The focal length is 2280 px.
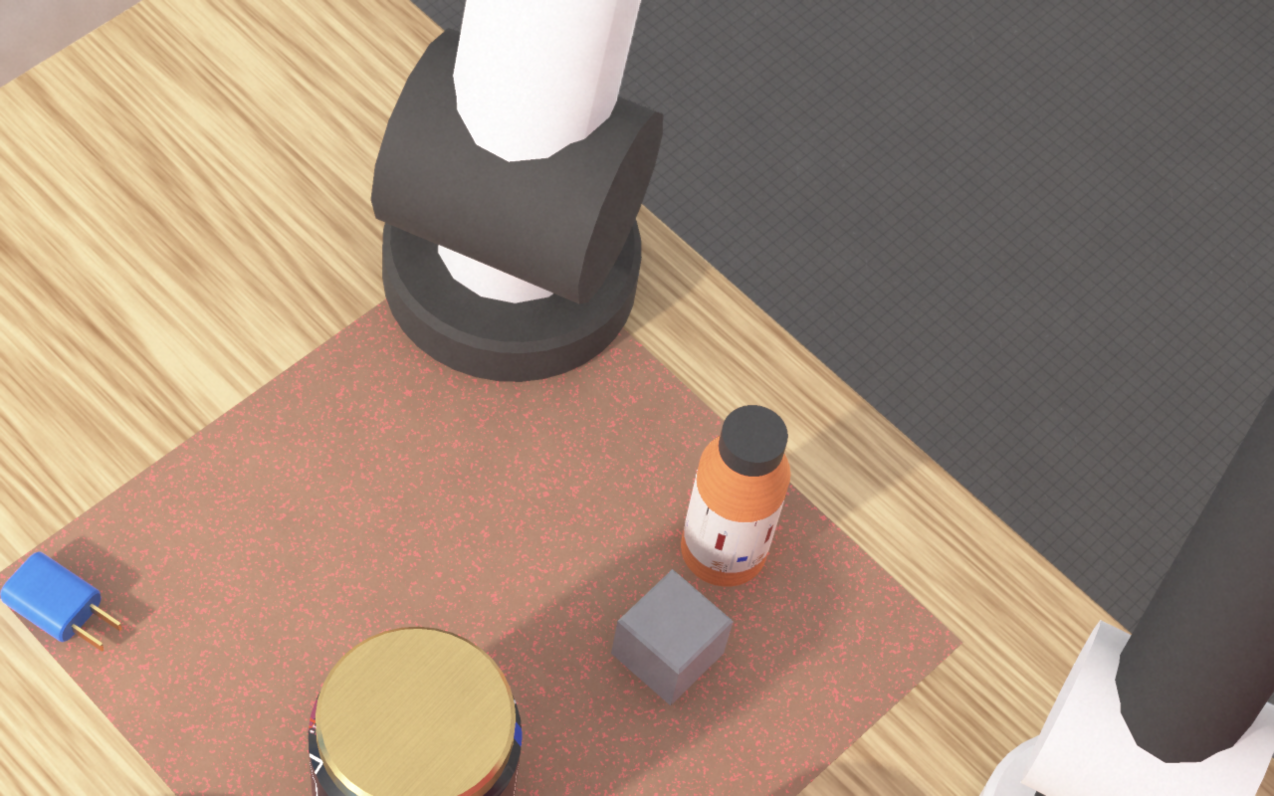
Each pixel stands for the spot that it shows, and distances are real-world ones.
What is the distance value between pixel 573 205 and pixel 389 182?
0.300 feet

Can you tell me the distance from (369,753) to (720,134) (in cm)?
141.9

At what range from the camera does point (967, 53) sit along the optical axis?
7.743ft

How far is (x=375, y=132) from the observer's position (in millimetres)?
1229

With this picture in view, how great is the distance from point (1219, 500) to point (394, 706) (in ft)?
1.12

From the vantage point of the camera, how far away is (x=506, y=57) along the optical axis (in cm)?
102.1

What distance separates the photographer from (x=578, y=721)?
3.484 feet

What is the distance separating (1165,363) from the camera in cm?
218.1

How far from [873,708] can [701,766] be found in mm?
88

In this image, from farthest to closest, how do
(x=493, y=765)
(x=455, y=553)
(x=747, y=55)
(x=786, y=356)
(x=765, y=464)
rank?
1. (x=747, y=55)
2. (x=786, y=356)
3. (x=455, y=553)
4. (x=765, y=464)
5. (x=493, y=765)

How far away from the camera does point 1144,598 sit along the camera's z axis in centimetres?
204.6

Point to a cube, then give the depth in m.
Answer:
(671, 637), 1.047 m

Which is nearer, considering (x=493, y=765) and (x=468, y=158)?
(x=493, y=765)

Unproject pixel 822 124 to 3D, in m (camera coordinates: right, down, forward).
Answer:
(0.186, -0.274, 2.293)

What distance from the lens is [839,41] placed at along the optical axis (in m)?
2.35

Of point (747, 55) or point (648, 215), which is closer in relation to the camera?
point (648, 215)

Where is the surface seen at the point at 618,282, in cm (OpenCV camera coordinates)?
(-0.9, -5.8, 115.0)

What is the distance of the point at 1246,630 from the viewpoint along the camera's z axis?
84.9 centimetres
